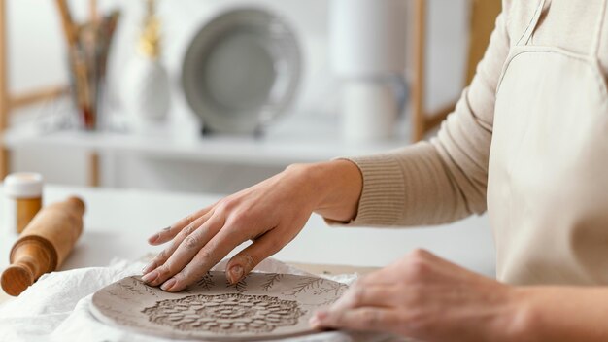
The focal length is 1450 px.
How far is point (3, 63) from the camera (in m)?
2.71
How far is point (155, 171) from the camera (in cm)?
302.5
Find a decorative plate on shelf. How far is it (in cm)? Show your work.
Pixel: (242, 71)
Endpoints: (205, 130), (275, 16)
Span in the image = √((275 − 205)² + (130 − 16)²) = 134 px
Real span ≈ 25.0 cm
Distance from the camera = focal length × real span ÷ span in the image = 1450 × 25.0 ÷ 134 = 270.5 cm
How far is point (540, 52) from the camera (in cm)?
147.8
